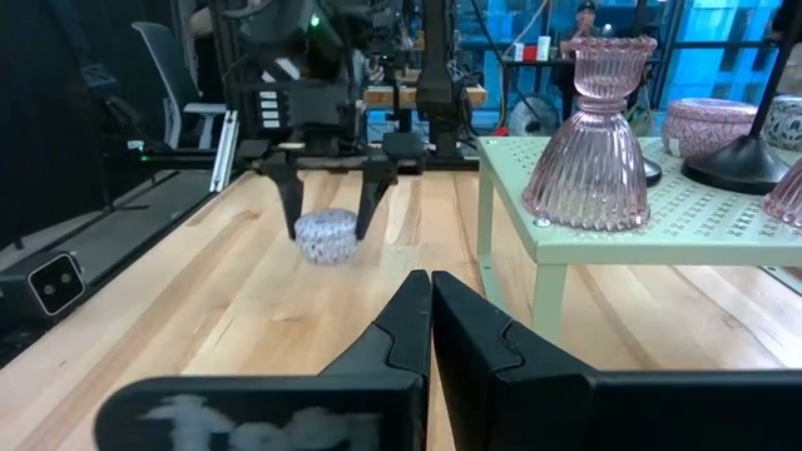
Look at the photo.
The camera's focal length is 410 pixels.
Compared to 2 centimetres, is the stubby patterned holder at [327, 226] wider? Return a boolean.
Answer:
true
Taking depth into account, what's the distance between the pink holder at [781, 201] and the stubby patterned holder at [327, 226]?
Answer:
32 centimetres
